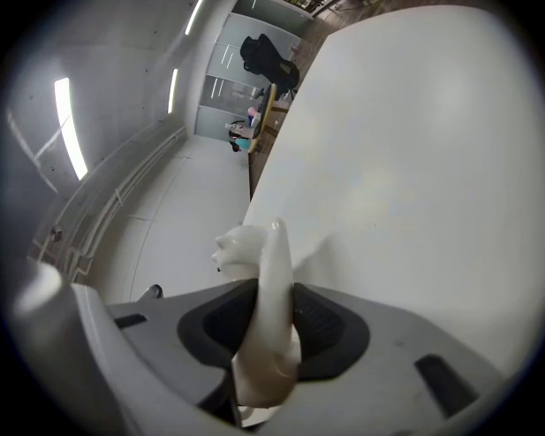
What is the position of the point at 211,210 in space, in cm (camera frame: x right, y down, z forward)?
(-138.1, -15.5, 287.2)

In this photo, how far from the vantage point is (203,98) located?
3269 mm

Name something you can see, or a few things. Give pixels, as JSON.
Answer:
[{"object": "dish", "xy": [262, 254]}]

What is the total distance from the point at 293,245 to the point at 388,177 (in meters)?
0.152

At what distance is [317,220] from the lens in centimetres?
15.9

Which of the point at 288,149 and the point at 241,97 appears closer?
the point at 288,149

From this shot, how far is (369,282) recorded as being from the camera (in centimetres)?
8.9

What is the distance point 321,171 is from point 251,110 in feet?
4.078

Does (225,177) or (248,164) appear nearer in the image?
(225,177)

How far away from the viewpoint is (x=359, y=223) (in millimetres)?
106

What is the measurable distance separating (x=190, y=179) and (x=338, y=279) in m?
3.933

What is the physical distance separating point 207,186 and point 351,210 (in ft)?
12.142

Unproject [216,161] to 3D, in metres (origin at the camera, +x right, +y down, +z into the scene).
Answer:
(-1.845, -1.859, 4.021)

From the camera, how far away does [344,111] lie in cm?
12.4

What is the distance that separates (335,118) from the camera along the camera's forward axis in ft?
0.455

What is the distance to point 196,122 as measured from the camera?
387.5 cm

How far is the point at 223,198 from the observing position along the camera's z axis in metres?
3.215

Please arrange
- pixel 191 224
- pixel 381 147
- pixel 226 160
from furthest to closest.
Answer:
pixel 226 160 → pixel 191 224 → pixel 381 147
